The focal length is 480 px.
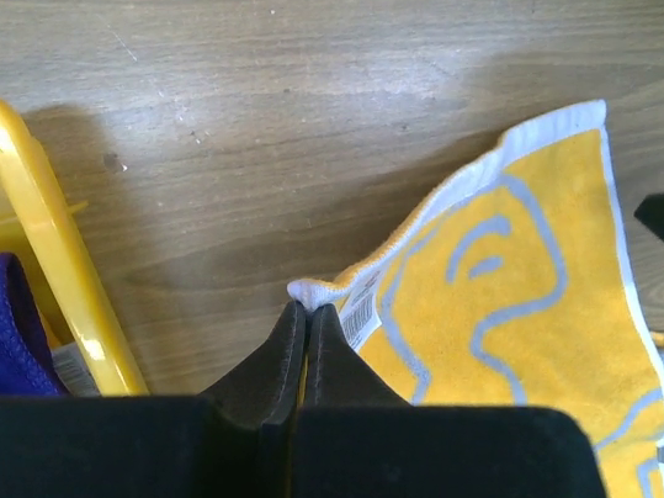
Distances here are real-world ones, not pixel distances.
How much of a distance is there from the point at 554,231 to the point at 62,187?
0.26m

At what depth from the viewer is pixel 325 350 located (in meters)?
0.10

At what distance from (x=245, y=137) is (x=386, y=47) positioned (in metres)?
0.08

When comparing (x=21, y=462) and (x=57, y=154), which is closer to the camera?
(x=21, y=462)

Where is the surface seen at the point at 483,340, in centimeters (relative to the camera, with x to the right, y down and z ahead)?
(8.6, 5.2, 27.4)

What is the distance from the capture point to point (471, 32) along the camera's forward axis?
0.805 ft

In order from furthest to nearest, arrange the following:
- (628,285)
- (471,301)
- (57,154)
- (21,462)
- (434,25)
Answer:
1. (628,285)
2. (471,301)
3. (434,25)
4. (57,154)
5. (21,462)

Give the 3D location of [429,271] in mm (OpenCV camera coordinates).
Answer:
(52, 12, 259)

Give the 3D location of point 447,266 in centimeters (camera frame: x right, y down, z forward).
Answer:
(6.3, 1.0, 26.2)

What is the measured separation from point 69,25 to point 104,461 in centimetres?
23.4

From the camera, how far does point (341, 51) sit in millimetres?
235

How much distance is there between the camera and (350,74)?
0.24 m

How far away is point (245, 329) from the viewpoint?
25.6 cm

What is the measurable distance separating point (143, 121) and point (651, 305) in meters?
0.32

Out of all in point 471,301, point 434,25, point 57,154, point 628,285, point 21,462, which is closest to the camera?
point 21,462

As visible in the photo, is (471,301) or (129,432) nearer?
(129,432)

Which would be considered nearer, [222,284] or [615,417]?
[222,284]

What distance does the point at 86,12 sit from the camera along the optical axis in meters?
0.21

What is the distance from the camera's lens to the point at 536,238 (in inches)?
10.80

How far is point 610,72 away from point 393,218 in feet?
0.48

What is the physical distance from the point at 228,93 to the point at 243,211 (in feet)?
0.19

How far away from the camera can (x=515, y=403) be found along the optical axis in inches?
10.63

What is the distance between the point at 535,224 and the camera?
0.893ft
